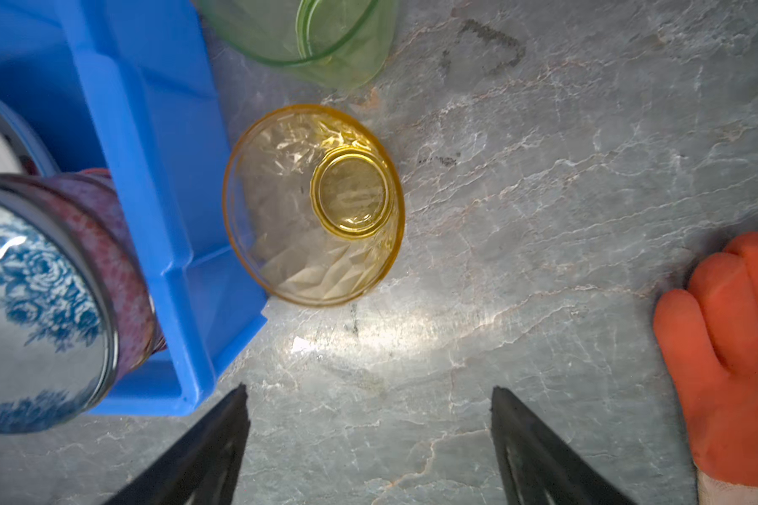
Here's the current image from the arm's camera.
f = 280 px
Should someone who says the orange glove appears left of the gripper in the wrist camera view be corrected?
Yes.
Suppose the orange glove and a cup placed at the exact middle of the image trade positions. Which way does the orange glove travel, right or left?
Left.
